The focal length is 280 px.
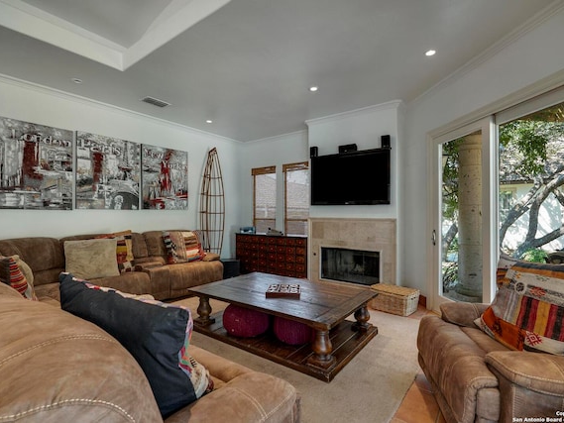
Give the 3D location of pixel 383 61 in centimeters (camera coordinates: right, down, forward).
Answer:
(102, -151, 285)

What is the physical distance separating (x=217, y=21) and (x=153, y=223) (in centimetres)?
330

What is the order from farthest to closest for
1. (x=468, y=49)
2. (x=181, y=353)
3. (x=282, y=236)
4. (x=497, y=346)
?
(x=282, y=236) → (x=468, y=49) → (x=497, y=346) → (x=181, y=353)

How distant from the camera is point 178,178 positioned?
193 inches

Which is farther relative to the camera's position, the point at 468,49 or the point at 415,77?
the point at 415,77

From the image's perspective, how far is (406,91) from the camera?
357 centimetres

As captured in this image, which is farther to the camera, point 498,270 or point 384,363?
point 384,363

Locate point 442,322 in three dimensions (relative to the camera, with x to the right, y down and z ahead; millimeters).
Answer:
(1104, 764, 1942)

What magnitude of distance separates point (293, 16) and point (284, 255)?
3.60 metres

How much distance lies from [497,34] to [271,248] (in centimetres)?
402

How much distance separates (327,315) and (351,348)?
0.53 m

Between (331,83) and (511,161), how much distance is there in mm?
1983

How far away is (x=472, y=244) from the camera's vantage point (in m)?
3.00

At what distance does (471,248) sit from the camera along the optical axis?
9.88 feet

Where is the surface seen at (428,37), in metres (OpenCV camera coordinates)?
(1.27, -1.52, 2.45)

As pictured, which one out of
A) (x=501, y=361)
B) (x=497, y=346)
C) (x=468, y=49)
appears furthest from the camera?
(x=468, y=49)

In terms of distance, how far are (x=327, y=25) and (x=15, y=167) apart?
3674 millimetres

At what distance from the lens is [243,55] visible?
2706 mm

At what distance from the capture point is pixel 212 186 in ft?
18.3

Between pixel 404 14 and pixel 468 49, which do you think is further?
pixel 468 49

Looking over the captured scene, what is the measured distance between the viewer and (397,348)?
256cm

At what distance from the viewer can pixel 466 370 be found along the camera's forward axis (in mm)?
1363

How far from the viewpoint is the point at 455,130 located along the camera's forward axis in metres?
3.17
